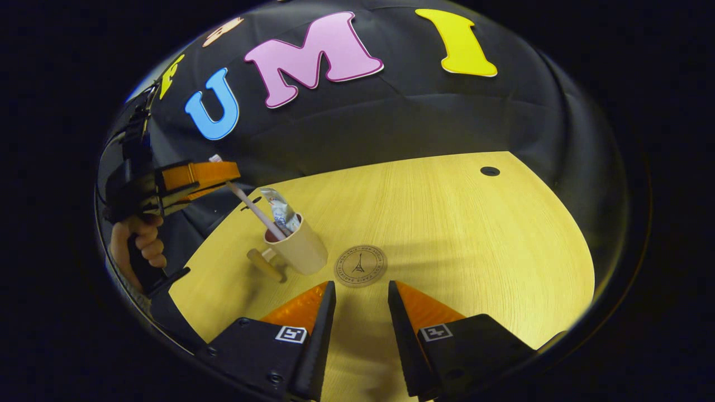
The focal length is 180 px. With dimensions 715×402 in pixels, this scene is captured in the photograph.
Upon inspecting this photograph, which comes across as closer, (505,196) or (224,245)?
(505,196)

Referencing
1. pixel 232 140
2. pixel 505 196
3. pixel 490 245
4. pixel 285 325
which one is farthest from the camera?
pixel 232 140

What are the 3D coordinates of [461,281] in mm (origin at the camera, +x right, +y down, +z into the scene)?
(134, 111, 186)

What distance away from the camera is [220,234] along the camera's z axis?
1.786 feet

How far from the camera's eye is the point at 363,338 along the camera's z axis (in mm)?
167

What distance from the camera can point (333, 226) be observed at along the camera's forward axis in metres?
0.380

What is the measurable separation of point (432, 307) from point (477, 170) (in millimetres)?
425

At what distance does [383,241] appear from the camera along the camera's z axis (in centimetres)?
30.0

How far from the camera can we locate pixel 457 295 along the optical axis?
0.173 m

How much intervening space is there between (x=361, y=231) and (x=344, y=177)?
0.296 metres

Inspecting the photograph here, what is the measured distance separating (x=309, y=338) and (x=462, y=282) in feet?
0.662

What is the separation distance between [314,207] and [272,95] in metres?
0.415

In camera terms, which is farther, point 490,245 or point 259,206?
point 259,206

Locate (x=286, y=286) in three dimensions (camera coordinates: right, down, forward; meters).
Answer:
(-0.127, 0.161, 0.269)

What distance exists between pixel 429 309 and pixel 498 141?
23.45 inches

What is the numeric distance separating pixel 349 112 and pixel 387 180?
24.6cm

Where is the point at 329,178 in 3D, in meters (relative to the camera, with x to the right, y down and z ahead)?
(-0.099, -0.108, 0.611)

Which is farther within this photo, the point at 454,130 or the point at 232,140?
the point at 232,140

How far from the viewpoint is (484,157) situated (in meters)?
0.421

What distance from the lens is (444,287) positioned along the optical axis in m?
0.190

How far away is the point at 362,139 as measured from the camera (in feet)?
1.697

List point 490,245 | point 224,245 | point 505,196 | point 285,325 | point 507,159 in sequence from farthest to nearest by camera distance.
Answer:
point 224,245 → point 507,159 → point 505,196 → point 490,245 → point 285,325

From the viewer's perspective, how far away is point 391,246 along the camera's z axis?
284 mm
